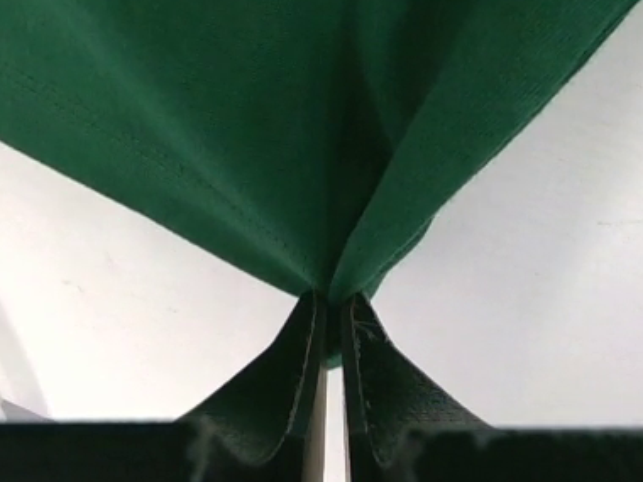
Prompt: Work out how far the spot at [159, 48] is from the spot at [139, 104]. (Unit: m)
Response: 0.019 meters.

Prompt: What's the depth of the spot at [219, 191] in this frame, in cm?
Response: 16.9 centimeters.

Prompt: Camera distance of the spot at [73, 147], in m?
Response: 0.184 meters.

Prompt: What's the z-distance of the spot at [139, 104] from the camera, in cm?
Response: 16.0 centimeters.

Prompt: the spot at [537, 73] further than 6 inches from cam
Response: No.

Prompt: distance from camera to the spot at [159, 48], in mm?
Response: 146 millimeters.

